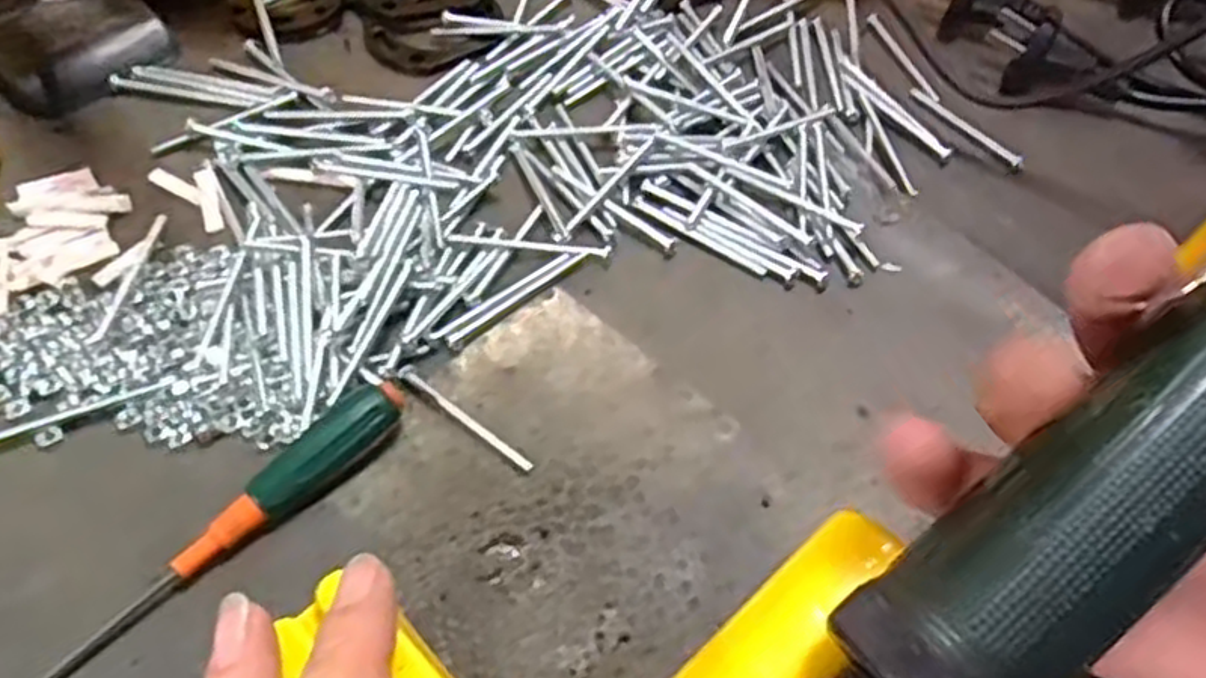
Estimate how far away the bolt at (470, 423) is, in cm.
29.3
